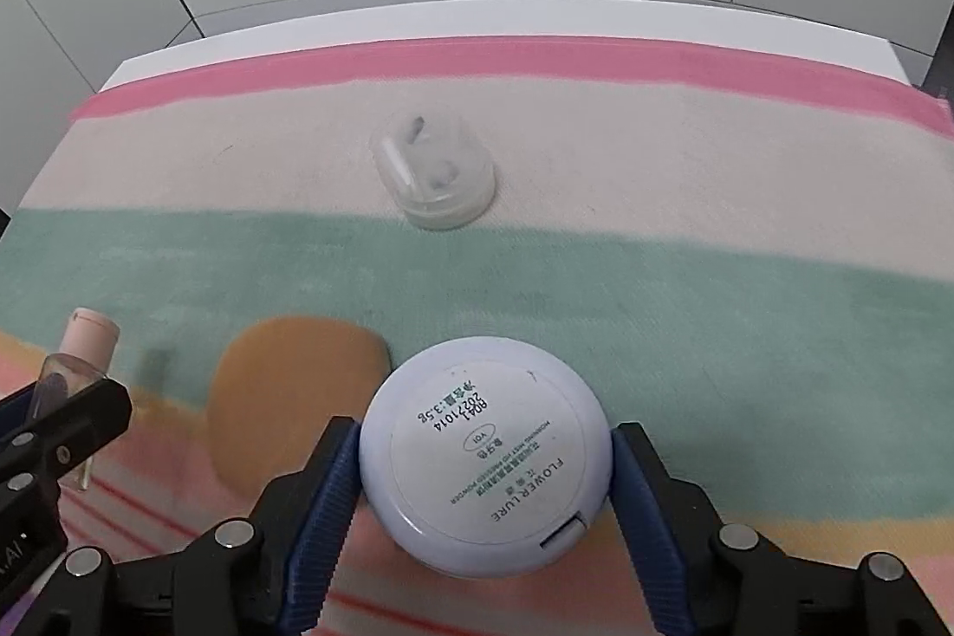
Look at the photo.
Which direction, right or left, must x grow across the image so that the tan rounded sponge gets a larger x than the round compact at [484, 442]? Left
To tow the tan rounded sponge toward the nearer side edge of the picture, do you pull it right? No
If the robot exchanged the positions of the round compact and the bottle at [80, 360], would the round compact appear on the left or right of the bottle at [80, 360]? Left
For a grab at the centre of this view, which way should the robot correct to get the striped cloth at [759, 246], right or left? Right
If you covered the left half of this photo with your hand, would most of the bottle at [80, 360] still be visible? No
